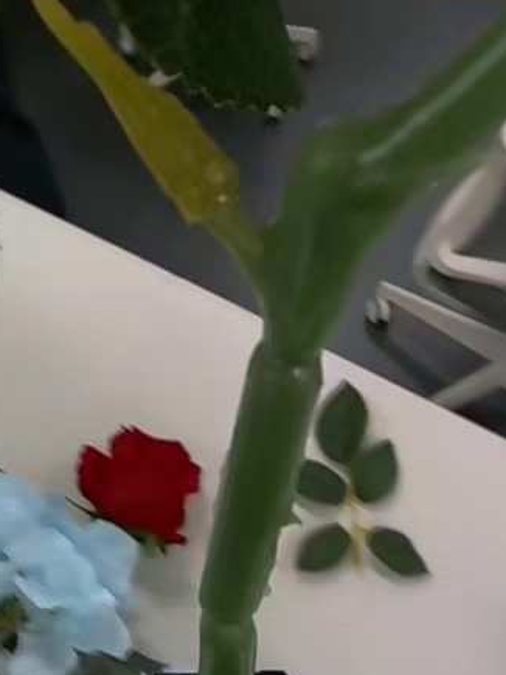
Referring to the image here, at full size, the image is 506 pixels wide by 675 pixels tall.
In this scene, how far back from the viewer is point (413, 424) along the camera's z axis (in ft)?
1.551

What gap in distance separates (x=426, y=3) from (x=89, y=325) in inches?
95.92

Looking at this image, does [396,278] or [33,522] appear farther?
[396,278]

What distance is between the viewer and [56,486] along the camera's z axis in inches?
16.76

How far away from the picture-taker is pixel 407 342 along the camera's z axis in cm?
146.4

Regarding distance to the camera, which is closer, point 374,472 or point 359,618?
point 359,618

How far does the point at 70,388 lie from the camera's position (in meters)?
0.479

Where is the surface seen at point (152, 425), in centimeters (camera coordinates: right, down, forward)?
(-7.7, 6.8, 46.1)

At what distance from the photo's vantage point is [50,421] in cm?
45.8

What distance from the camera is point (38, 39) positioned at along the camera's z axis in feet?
7.451

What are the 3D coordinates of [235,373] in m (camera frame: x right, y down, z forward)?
(-0.015, 0.029, 0.495)

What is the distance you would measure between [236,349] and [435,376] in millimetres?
993

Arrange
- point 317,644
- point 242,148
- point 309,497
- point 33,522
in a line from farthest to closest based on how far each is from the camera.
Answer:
point 242,148, point 309,497, point 317,644, point 33,522

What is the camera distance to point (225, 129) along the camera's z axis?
1973 millimetres

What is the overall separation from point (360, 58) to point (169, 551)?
2164 mm

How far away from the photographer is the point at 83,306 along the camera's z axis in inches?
20.93

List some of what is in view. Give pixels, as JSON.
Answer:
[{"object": "green stem", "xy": [253, 511]}]

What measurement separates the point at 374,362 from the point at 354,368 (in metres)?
0.944
